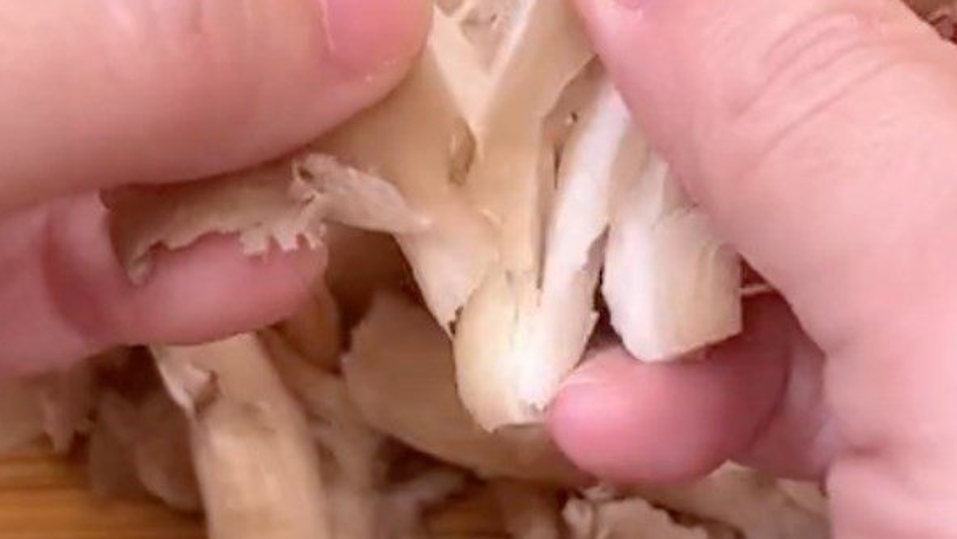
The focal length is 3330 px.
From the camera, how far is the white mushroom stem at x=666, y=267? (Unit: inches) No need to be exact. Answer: ~11 in
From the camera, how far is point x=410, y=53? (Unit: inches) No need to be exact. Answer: ~11 in
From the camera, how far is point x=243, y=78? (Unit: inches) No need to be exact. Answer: ~11 in
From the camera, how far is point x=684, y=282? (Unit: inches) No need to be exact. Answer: ~11 in
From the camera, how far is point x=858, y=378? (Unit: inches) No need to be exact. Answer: ~11 in
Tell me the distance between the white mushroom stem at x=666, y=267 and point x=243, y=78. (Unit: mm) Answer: ~41 mm
